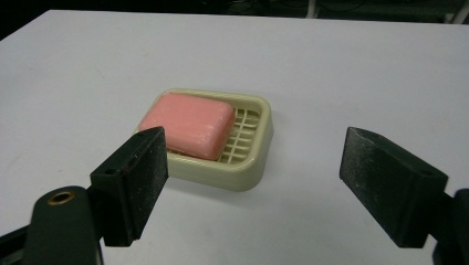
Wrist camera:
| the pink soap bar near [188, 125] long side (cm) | 7.7 |
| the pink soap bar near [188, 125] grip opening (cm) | 5.3 |
